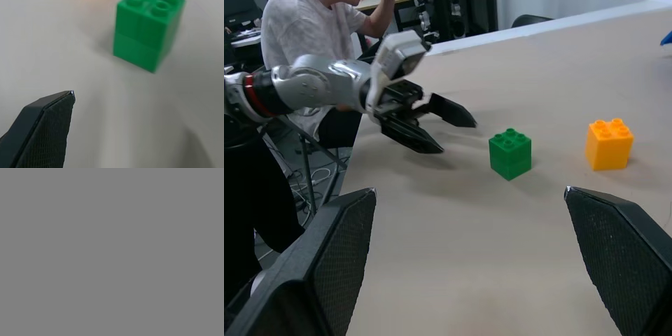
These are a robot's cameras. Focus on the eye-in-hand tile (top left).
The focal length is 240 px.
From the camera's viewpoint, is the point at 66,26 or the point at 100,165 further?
the point at 66,26

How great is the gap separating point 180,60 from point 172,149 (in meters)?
0.070

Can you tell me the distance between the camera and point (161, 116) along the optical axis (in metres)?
0.130

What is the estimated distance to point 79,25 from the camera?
0.600 ft

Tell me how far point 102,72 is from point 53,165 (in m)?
0.081

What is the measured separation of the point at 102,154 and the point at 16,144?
5.5 centimetres

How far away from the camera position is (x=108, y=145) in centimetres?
11.5

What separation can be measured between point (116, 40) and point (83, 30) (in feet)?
0.124

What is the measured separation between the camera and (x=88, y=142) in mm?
115

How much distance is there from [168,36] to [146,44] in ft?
0.051

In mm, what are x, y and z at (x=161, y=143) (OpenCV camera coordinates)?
(25, 30, 119)

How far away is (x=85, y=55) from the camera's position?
0.524ft

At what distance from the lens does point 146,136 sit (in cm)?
12.2

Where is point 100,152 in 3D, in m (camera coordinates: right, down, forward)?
(-0.005, 0.032, 0.112)

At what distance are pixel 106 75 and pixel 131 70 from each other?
0.055ft

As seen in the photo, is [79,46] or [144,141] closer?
[144,141]

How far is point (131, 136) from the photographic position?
0.121 metres

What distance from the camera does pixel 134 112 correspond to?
5.16 inches

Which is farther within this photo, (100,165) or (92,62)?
(92,62)

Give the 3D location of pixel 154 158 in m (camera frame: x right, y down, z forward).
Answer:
(0.021, 0.036, 0.114)

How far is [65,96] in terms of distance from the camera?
3.71 inches
